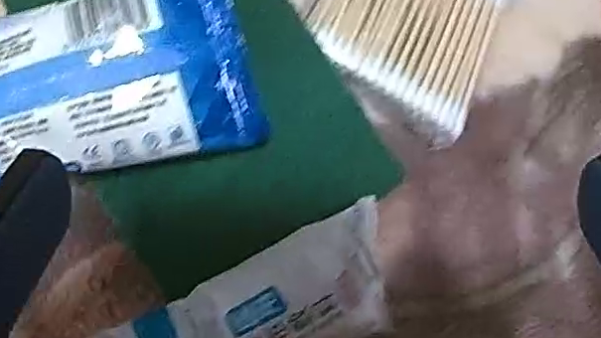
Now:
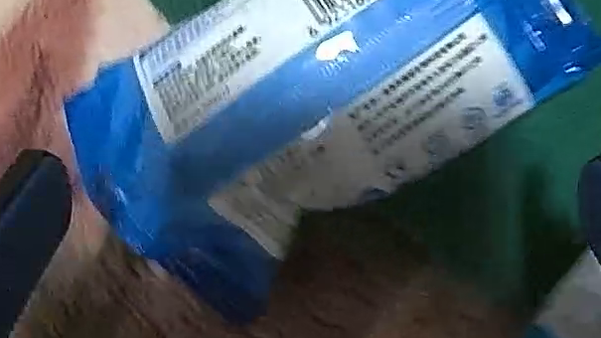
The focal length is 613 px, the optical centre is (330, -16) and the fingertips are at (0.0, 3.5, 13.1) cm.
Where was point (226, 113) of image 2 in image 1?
[0, 80]
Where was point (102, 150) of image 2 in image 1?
out of view
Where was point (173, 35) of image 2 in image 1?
out of view
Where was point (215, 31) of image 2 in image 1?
[16, 27]
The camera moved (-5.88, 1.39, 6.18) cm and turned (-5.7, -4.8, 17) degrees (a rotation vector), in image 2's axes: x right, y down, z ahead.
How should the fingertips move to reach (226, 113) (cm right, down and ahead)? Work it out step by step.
In image 1: (0, 80)
Lens distortion: too large to triangulate
Depth by eye ~ 12.7 cm
Right of the camera = (x - centre x) * depth / focal length = (226 - 330) * 12.7 / 613 = -2.2 cm
Down from the camera = (y - centre y) * depth / focal length = (113 - (-16)) * 12.7 / 613 = 2.7 cm
From the fingertips = (right, down, depth) - fingertips = (-2.2, 2.7, 12.7) - (0.0, 3.5, 13.1) = (-2.2, -0.8, -0.4) cm
If I closed now, would that point be between the fingertips? maybe
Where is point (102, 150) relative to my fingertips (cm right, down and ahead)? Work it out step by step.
In image 1: out of view, so can't triangulate
Depth by eye ~ 13.7 cm
Right of the camera ~ -5.5 cm
Down from the camera ~ 4.0 cm
From the fingertips = (right, down, depth) - fingertips = (-5.5, 4.0, 13.7) - (0.0, 3.5, 13.1) = (-5.5, 0.5, 0.6) cm
If I closed now, would that point be between the fingertips? no
